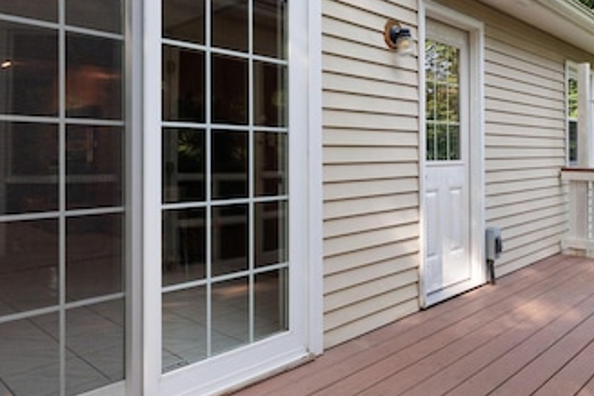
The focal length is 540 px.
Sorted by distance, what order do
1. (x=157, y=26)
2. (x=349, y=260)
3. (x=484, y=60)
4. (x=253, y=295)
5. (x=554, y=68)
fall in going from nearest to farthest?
1. (x=157, y=26)
2. (x=253, y=295)
3. (x=349, y=260)
4. (x=484, y=60)
5. (x=554, y=68)

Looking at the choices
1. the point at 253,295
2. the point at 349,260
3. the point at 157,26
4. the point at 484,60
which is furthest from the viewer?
the point at 484,60

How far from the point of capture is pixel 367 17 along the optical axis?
3348mm

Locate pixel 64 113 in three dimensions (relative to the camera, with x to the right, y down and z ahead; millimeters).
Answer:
(-866, -323, 2059)

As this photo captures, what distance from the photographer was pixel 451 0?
4.09m

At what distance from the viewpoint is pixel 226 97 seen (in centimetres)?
257

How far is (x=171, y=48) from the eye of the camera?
92.1 inches

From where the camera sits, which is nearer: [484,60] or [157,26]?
[157,26]

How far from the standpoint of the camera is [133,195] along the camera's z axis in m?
2.23

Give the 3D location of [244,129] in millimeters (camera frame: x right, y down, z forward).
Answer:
(-254, -343, 2662)

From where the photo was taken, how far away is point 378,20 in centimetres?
343

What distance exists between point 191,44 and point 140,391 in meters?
1.48

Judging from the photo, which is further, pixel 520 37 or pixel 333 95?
pixel 520 37

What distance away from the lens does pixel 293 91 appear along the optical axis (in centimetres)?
285

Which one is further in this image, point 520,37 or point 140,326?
point 520,37

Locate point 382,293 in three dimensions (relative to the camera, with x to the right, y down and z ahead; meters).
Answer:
(0.56, 0.61, 3.53)

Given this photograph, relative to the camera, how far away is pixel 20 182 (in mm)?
1983

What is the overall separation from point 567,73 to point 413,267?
12.8ft

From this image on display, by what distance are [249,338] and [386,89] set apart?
180cm

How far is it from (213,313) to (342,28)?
178 centimetres

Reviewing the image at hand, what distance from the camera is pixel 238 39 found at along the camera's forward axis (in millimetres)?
2601

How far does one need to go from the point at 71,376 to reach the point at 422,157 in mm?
2612

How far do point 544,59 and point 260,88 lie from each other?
4.15 meters
